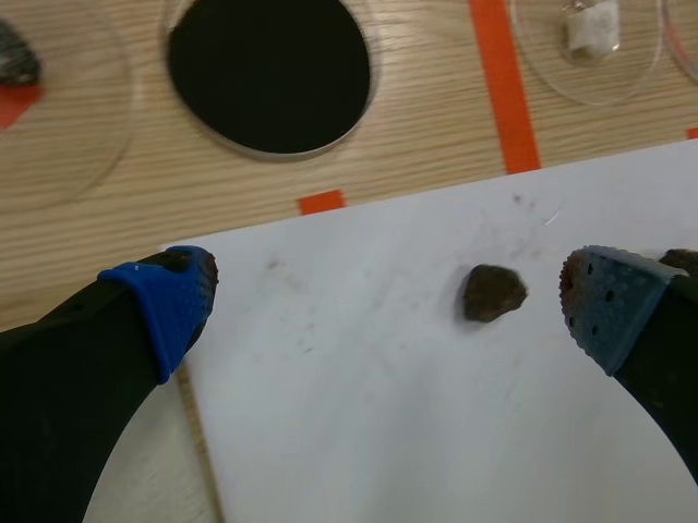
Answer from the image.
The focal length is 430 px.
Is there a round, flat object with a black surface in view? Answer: Yes, a round, flat object with a black surface is in view.
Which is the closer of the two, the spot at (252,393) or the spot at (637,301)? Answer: spot at (637,301)
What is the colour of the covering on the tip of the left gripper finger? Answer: The covering on the tip of the left gripper finger is blue.
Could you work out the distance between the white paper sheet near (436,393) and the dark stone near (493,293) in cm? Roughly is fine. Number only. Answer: 5
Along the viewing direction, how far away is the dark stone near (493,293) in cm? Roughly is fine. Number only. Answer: 18
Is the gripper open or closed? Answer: Open
